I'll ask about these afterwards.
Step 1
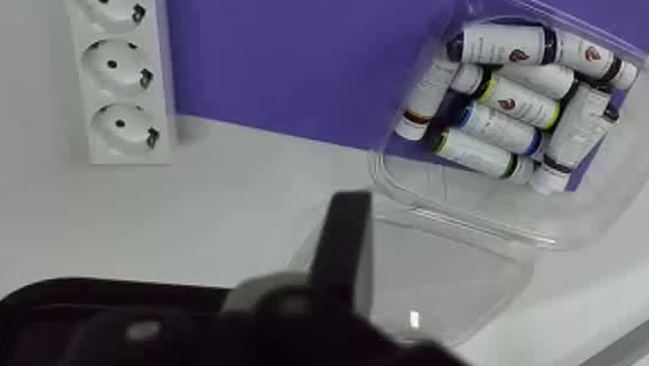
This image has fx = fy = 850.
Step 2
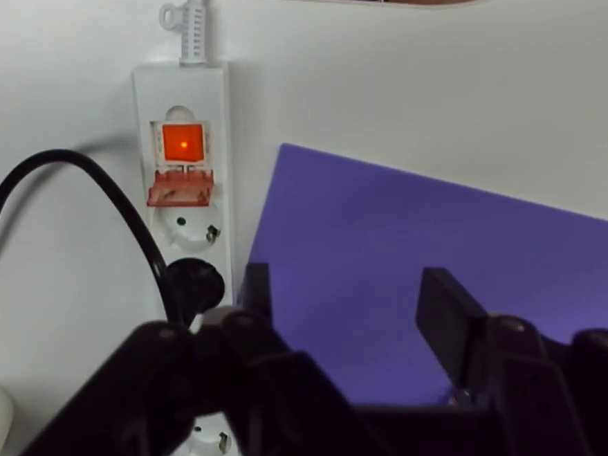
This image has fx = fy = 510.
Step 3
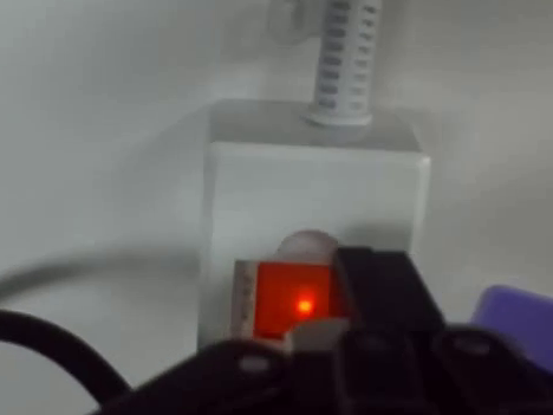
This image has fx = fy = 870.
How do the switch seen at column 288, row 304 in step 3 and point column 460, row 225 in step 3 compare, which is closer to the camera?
the switch seen at column 288, row 304 in step 3
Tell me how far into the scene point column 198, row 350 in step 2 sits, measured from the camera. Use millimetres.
approximately 117 mm
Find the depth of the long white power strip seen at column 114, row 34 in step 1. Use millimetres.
approximately 500 mm
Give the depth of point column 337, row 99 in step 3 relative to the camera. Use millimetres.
approximately 199 mm
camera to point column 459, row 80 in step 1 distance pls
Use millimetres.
approximately 516 mm
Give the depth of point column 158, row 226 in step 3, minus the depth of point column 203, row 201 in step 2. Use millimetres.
-46 mm
